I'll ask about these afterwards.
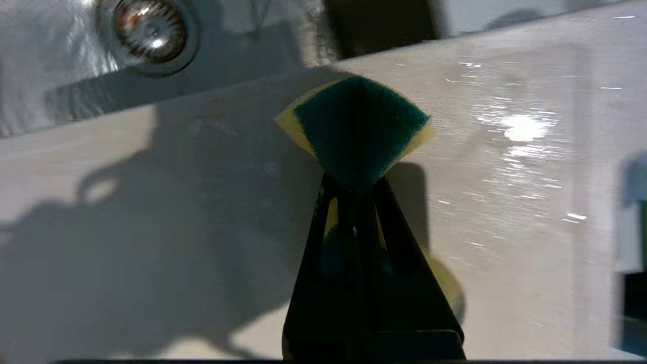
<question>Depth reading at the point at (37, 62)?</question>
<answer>approx. 15.6 inches</answer>
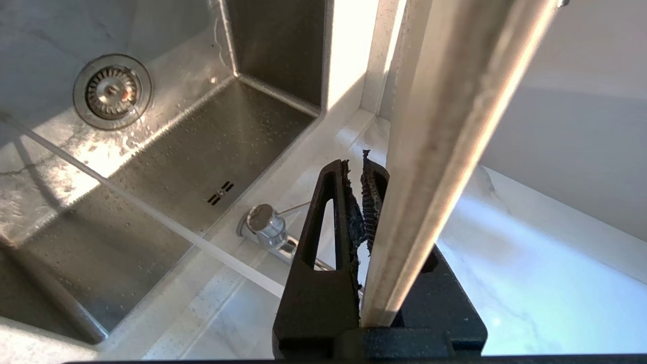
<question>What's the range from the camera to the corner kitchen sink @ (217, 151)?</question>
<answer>approx. 22.7 inches</answer>
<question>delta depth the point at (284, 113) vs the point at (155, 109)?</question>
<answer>approx. 3.8 inches</answer>
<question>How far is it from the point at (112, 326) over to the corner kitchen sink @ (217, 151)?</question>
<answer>approx. 11.9 inches</answer>
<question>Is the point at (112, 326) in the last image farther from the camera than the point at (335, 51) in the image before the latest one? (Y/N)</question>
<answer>N</answer>
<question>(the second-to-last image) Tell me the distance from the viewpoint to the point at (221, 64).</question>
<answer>approx. 18.9 inches</answer>
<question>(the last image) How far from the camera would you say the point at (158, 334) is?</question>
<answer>approx. 18.6 inches</answer>
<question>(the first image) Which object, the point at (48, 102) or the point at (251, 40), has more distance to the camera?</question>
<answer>the point at (251, 40)</answer>
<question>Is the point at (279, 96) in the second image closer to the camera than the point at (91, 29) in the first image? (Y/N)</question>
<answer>N</answer>
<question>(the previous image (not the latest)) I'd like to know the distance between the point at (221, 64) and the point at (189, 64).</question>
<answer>approx. 1.7 inches</answer>
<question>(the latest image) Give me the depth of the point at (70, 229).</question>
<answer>approx. 18.6 inches</answer>
